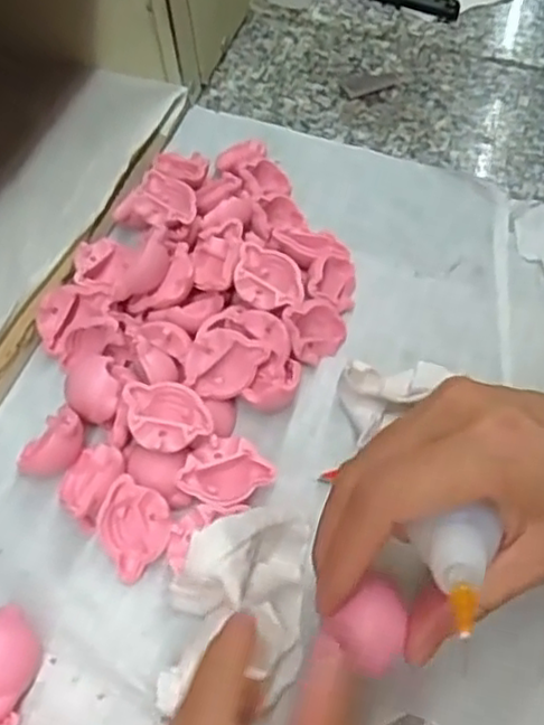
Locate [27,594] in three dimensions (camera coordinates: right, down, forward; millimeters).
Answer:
(-90, 85, 290)

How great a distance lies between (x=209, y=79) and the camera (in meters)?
0.446

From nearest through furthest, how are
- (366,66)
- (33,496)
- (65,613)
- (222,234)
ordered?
(65,613) → (33,496) → (222,234) → (366,66)

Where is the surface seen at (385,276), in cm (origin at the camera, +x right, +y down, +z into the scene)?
(5.7, -4.3, 36.4)

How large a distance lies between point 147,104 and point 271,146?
74mm

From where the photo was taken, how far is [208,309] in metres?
0.334

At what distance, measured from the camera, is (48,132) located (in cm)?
40.7

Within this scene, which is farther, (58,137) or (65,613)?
(58,137)

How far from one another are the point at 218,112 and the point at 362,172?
0.098m

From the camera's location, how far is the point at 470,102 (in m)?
0.431

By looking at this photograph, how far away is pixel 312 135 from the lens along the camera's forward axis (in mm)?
417

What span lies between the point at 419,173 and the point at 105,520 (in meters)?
0.241

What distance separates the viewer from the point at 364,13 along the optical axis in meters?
0.487

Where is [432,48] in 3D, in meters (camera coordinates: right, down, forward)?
(0.105, -0.206, 0.463)

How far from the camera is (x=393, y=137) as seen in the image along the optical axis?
41.7 centimetres

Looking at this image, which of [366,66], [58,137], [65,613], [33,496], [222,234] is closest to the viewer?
[65,613]

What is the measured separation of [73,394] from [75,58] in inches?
8.30

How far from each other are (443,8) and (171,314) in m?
0.306

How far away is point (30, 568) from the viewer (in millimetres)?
295

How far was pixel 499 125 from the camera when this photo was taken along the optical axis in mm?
420

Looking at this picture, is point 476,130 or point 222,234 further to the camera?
point 476,130

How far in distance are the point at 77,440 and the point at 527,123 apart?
30.8cm

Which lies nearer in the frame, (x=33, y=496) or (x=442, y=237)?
(x=33, y=496)
